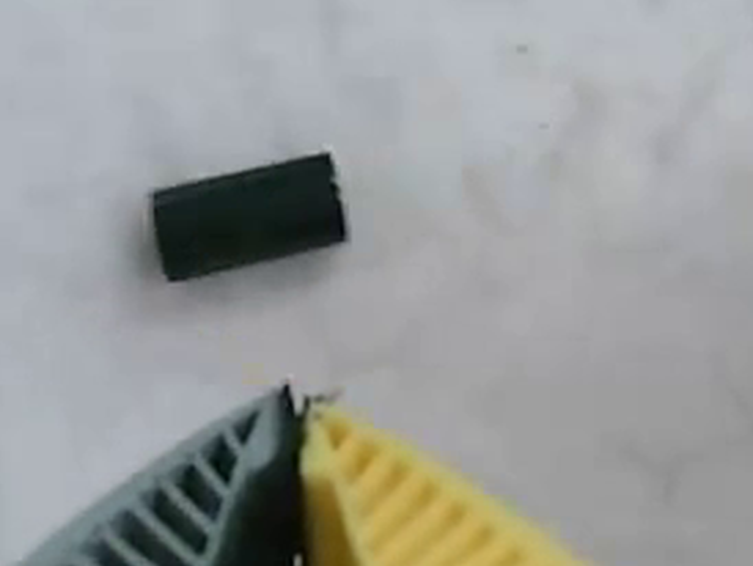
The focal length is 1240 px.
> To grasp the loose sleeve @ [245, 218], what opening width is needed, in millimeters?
20 mm
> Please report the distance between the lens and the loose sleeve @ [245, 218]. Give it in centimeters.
25.2 cm
